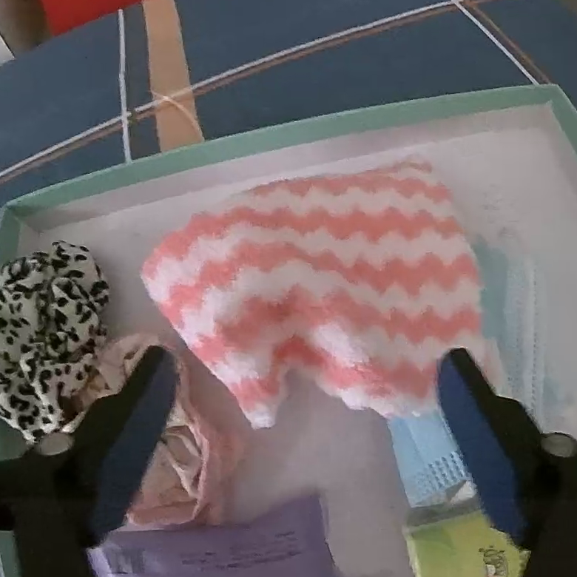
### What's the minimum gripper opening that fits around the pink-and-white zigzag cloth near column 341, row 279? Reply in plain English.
Close to 10.3 cm.

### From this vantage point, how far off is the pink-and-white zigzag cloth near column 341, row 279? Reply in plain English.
Depth: 14.2 cm.

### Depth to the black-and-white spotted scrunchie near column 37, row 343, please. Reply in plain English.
Depth: 15.9 cm.

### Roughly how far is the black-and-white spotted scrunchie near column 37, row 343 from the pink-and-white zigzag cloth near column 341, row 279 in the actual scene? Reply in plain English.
It comes to 12.5 cm.

